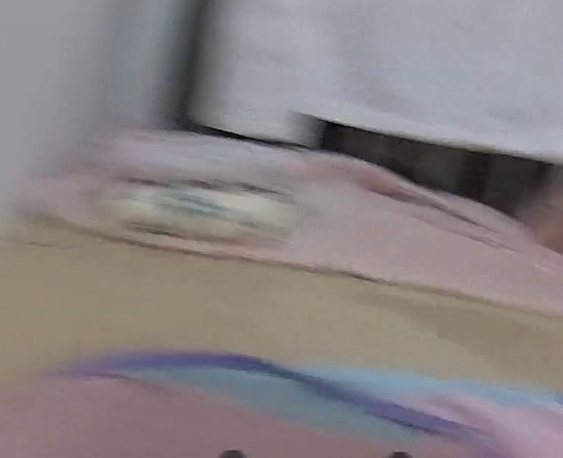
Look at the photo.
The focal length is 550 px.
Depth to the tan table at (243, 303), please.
44.6 cm.
